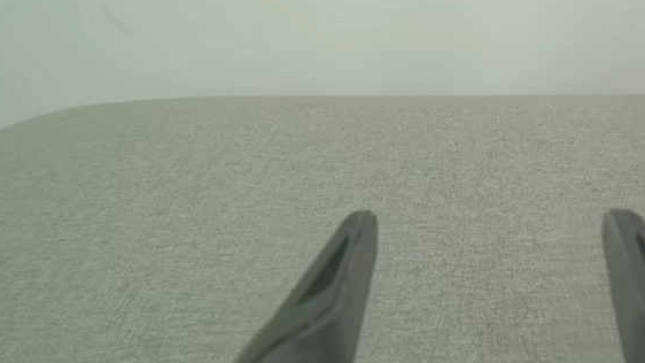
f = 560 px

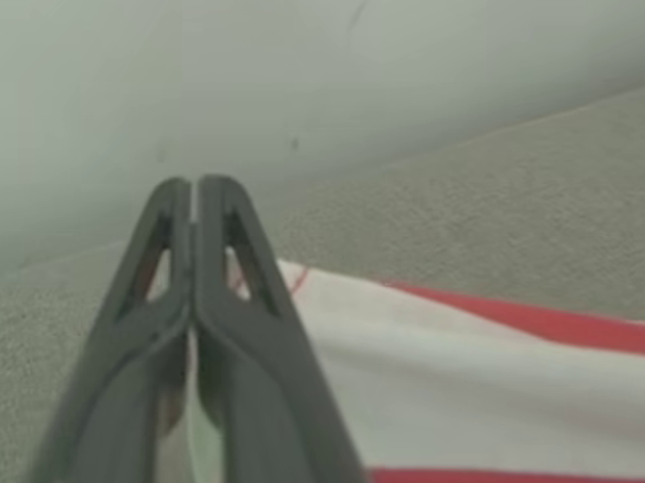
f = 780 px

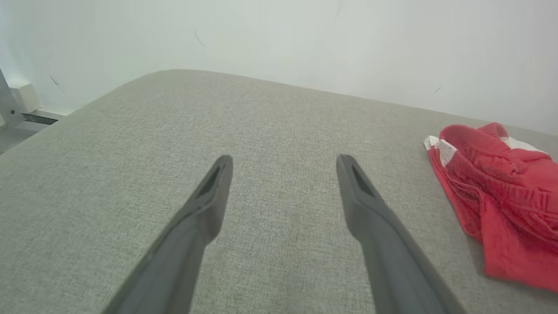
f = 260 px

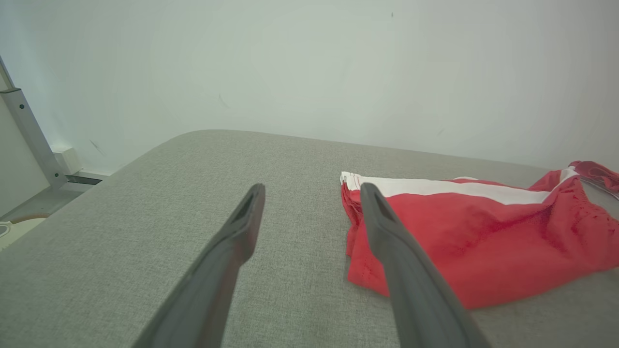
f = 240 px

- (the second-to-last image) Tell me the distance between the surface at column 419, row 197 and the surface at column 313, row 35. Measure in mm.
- approx. 478 millimeters
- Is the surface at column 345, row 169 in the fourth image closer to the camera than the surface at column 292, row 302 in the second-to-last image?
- no
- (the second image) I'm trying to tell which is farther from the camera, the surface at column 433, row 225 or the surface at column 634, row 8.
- the surface at column 634, row 8
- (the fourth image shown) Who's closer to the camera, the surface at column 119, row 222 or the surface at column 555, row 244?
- the surface at column 555, row 244
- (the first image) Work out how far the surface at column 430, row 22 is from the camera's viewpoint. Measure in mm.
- approx. 560 millimeters
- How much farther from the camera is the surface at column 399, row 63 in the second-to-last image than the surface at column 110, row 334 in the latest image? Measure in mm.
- 430 millimeters
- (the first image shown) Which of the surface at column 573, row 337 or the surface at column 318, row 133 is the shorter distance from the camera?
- the surface at column 573, row 337
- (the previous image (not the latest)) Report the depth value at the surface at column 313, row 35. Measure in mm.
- approx. 596 millimeters
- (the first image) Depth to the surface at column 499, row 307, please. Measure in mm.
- approx. 208 millimeters
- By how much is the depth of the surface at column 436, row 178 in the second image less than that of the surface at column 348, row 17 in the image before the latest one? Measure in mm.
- 181 millimeters
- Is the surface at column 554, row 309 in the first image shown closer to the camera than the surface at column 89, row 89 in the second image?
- yes
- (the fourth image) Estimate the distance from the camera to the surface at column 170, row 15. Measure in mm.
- approx. 564 millimeters
